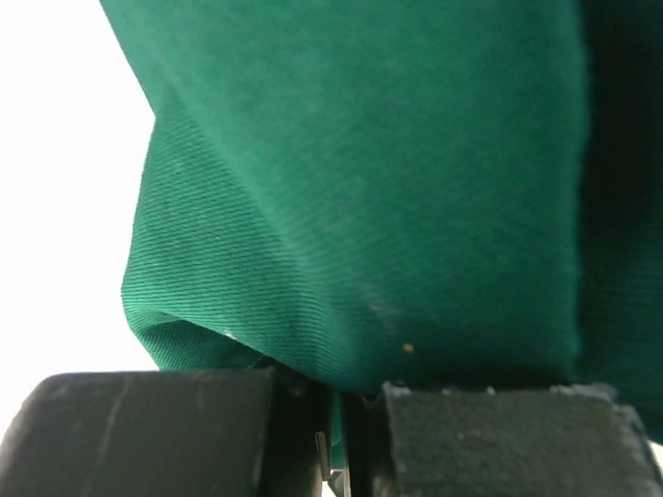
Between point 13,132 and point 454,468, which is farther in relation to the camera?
point 13,132

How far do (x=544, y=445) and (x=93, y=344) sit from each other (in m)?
0.65

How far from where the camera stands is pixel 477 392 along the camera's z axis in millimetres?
33

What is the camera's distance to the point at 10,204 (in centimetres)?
50.1

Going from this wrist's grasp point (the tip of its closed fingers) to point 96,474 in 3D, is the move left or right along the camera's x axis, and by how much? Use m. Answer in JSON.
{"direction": "left", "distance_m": 0.016}

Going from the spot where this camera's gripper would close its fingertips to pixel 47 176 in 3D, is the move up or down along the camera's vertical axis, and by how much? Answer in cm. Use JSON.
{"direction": "up", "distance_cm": 11.6}

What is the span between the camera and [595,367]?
0.230ft

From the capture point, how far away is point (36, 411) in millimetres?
32

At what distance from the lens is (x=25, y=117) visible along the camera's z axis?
0.48 m

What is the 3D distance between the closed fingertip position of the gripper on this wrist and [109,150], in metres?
0.48

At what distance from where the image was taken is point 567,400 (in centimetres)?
3.2

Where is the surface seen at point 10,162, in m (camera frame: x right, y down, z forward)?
(-0.398, -0.113, 0.487)

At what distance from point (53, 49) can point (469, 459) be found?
0.61 m

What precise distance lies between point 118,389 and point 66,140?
580mm

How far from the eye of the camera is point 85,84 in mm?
483

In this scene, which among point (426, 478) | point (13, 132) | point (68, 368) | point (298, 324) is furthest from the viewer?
point (68, 368)

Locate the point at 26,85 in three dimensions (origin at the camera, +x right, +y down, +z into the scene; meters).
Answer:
(-0.366, -0.198, 0.470)

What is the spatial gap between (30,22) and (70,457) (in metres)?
0.60

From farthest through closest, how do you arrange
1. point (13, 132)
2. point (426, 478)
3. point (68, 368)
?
point (68, 368) → point (13, 132) → point (426, 478)

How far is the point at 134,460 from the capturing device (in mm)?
30

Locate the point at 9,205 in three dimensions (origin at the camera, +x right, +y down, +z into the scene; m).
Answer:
(-0.411, -0.062, 0.501)

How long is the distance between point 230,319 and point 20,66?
55.6 centimetres

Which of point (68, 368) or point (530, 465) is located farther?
point (68, 368)

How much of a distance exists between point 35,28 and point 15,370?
436 mm

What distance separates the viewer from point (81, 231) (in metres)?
0.52

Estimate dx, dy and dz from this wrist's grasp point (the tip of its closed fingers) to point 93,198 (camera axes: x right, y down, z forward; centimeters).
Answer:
(-31.2, -9.0, 36.4)

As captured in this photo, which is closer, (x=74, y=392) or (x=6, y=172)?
(x=74, y=392)
